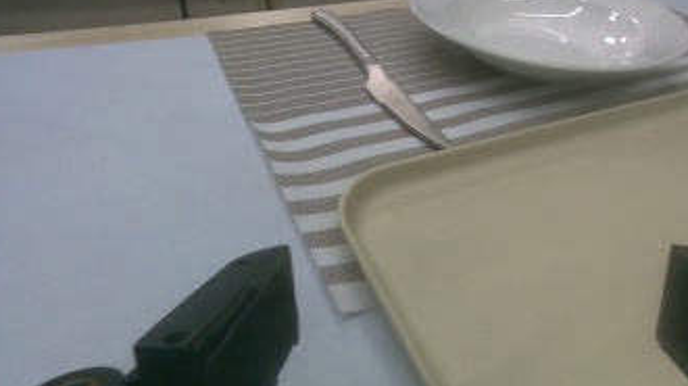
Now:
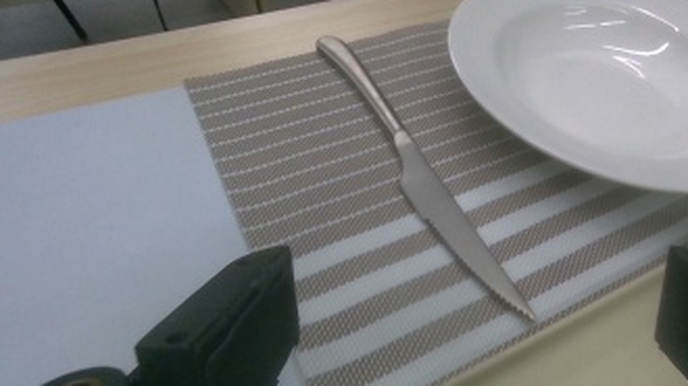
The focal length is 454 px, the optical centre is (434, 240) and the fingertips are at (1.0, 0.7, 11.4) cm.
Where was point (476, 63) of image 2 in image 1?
[431, 6]
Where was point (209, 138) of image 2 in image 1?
[222, 61]
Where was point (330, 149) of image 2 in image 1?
[316, 69]
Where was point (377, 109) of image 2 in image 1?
[354, 48]
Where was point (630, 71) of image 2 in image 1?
[552, 29]
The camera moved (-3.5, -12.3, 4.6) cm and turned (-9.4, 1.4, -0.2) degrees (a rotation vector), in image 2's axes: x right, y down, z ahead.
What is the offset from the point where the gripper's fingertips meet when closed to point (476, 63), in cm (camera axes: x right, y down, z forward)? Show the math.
Match in image 1: (431, 6)
Lens distortion: small
Corrected for the turn = (431, 6) rotated by (9.4, -1.4, 0.2) degrees = (420, -98)
Parallax in y = -98 - 63 = -161 px
Pixels from centre = -98 - 240 = -338 px
Depth = (focal length × move down - pixels from centre × move ahead) / parallax = (454 × (-12.3) - (-338) × 4.6) / (-161) = (-5584.2 - (-1554.8)) / (-161) = -4029.4 / (-161) = 25.0 cm
Right of the camera = (x - centre x) × depth / focal length = (476 - 434) × 25.0 / 454 = 2.3 cm
Down from the camera = (y - centre y) × depth / focal length = (63 - 240) × 25.0 / 454 = -9.7 cm
Offset = (right, down, depth) - fingertips = (2.3, -9.7, 25.0) - (1.0, 0.7, 11.4) = (1.3, -10.4, 13.6) cm
Between the fingers? no
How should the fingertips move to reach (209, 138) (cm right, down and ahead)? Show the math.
Match in image 1: (222, 61)
Lens distortion: small
Corrected for the turn = (222, 61) rotated by (9.4, -1.4, 0.2) degrees = (190, -36)
Parallax in y = -36 - 138 = -174 px
Pixels from centre = -36 - 240 = -276 px
Depth = (focal length × move down - pixels from centre × move ahead) / parallax = (454 × (-12.3) - (-276) × 4.6) / (-174) = (-5584.2 - (-1269.6)) / (-174) = -4314.6 / (-174) = 24.8 cm
Right of the camera = (x - centre x) × depth / focal length = (209 - 434) × 24.8 / 454 = -12.3 cm
Down from the camera = (y - centre y) × depth / focal length = (138 - 240) × 24.8 / 454 = -5.6 cm
Offset = (right, down, depth) - fingertips = (-12.3, -5.6, 24.8) - (1.0, 0.7, 11.4) = (-13.3, -6.3, 13.4) cm
Between the fingers? no
